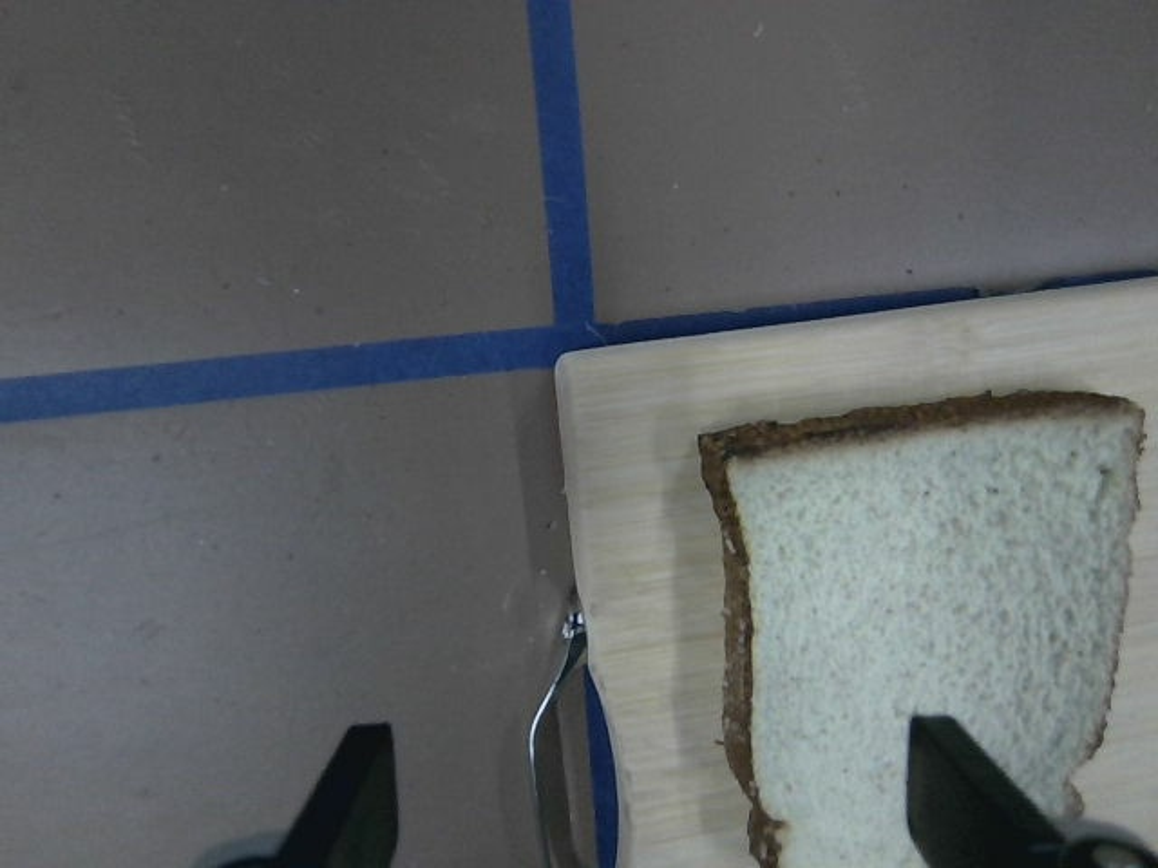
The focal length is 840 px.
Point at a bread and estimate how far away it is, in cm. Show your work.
Position in the image: (927, 556)
Endpoints: (725, 649), (1122, 615)
Apparent size = √((1122 − 725)² + (649 − 615)²) = 398 px
Physical size ≈ 10.2 cm
Distance from the camera = focal length × physical size / apparent size = 840 × 10.2 / 398 = 21.5 cm
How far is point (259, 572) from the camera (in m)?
0.207
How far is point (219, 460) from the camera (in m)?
0.199
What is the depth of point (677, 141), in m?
0.199
